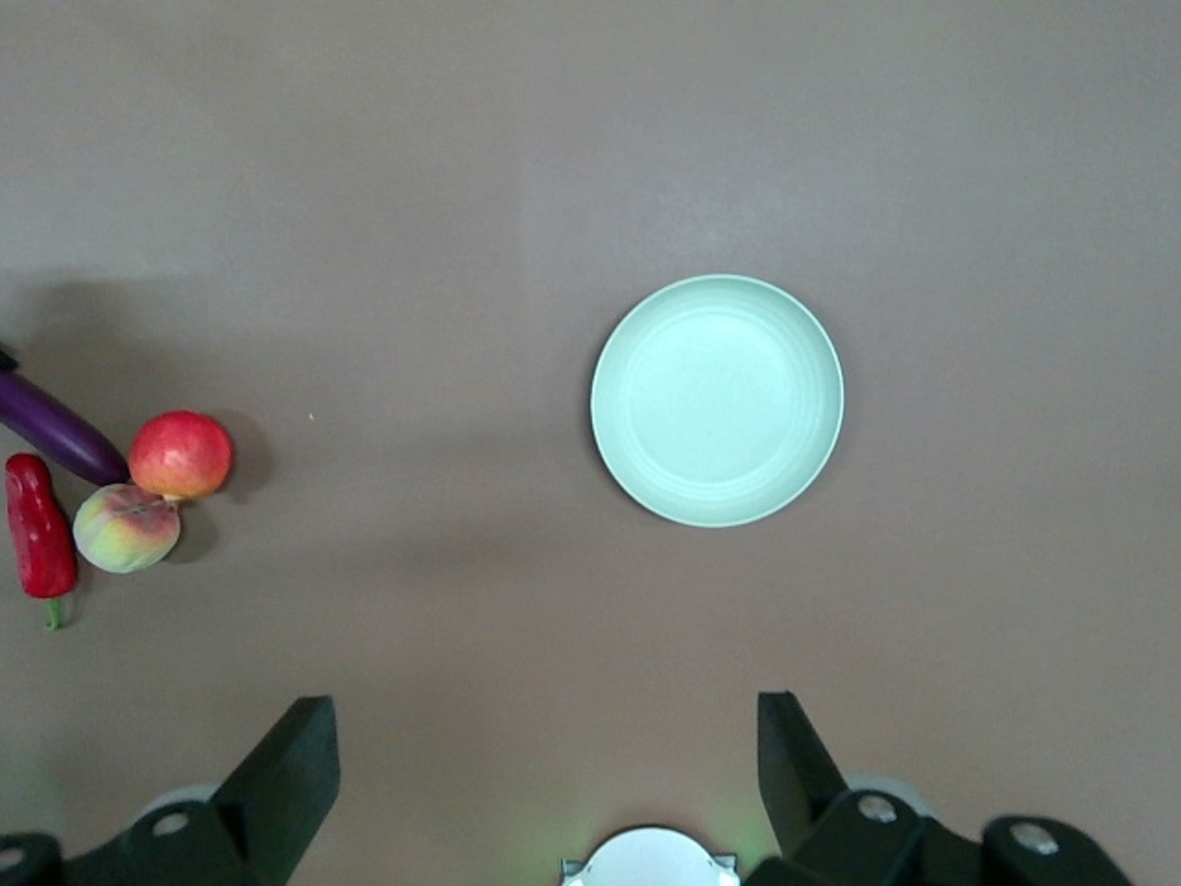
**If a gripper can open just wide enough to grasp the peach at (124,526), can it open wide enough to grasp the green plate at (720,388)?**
No

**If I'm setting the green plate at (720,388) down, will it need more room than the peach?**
Yes

